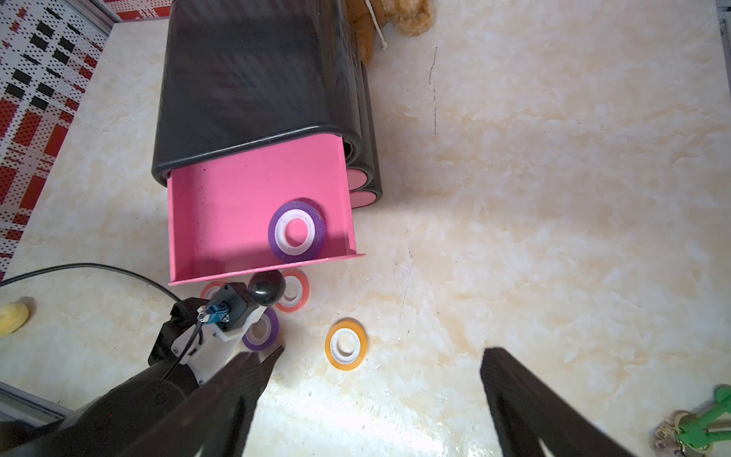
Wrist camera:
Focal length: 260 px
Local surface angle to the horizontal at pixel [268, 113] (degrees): 2 degrees
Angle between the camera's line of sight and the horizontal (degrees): 71 degrees
